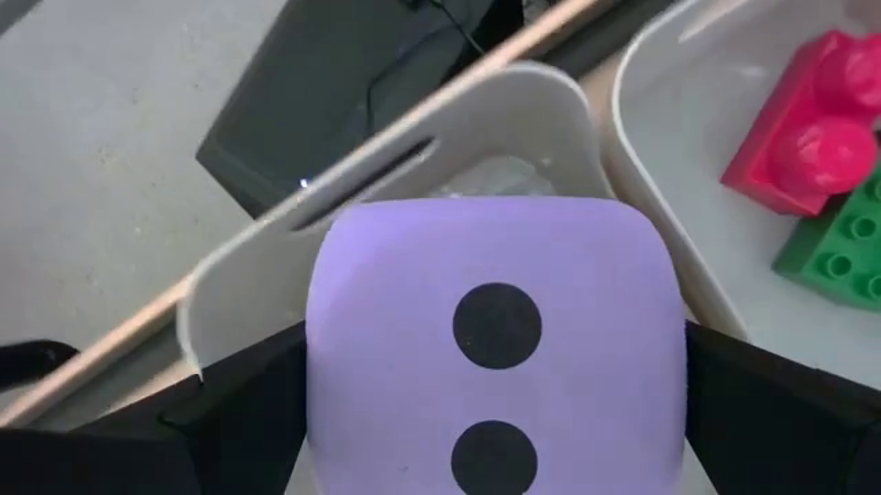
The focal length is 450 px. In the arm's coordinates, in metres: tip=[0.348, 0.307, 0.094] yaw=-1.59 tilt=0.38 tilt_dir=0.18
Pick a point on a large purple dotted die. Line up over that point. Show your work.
Large purple dotted die: at (497, 343)
Going straight down, the gripper lands at: (485, 329)
Gap right in the picture ≈ 0.003 m
Gap up in the picture ≈ 0.001 m
Picture right, in the arm's axes = (cos(yaw), sin(yaw)) = (cos(-1.59), sin(-1.59)) = (-0.019, -1.000)
Picture up, in the arm's axes = (-sin(yaw), cos(yaw)) = (1.000, -0.019)
Move = gap right × picture right + gap up × picture up = 0.003 × (-0.019, -1.000) + 0.001 × (1.000, -0.019) = (0.001, -0.003) m
Target = tip + move = (0.348, 0.307) + (0.001, -0.003) = (0.349, 0.304) m
Distance to move = √(0.001² + (-0.003)²) = 0.003 m
Lined up before moving (within 0.02 m)? 0.003 < 0.02, so yes
